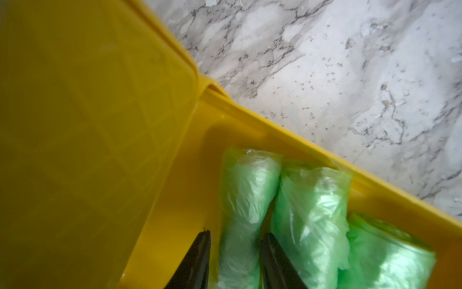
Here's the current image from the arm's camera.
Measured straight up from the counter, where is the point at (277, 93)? ~0.000 m
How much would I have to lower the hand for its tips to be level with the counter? ~0.041 m
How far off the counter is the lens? ~0.132 m
